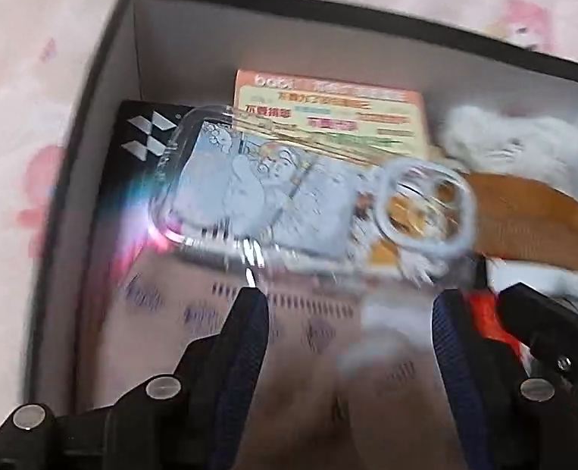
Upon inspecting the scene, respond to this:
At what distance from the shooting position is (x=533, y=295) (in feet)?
0.466

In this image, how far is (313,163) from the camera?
0.733 feet

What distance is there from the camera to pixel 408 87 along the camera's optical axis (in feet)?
0.827

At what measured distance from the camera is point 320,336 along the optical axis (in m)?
0.204

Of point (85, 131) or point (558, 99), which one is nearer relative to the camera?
point (85, 131)

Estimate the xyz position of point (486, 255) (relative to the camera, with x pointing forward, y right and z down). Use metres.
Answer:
(0.232, 0.104, 0.013)

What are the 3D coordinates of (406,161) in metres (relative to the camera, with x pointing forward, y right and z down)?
(0.230, 0.060, -0.037)

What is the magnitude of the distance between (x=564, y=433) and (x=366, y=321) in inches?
5.70

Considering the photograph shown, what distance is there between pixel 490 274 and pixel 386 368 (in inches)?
3.30

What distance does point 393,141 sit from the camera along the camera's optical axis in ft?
0.798

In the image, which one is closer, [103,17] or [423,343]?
[423,343]

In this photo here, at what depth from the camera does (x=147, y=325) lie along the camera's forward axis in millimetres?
181

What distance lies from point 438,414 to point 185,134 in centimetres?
17.3

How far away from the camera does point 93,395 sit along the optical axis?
0.570ft

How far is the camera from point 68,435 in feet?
0.247

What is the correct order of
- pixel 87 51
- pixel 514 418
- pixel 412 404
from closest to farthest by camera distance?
pixel 514 418
pixel 412 404
pixel 87 51

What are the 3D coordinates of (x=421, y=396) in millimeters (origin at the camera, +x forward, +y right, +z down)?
(184, 54, 69)

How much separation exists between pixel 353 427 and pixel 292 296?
65mm

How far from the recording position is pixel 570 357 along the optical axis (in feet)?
0.391

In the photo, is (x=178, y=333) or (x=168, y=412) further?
(x=178, y=333)

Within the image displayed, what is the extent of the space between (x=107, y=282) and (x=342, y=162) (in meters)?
0.124

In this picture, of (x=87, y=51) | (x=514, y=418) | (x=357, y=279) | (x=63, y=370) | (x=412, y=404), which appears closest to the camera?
(x=514, y=418)
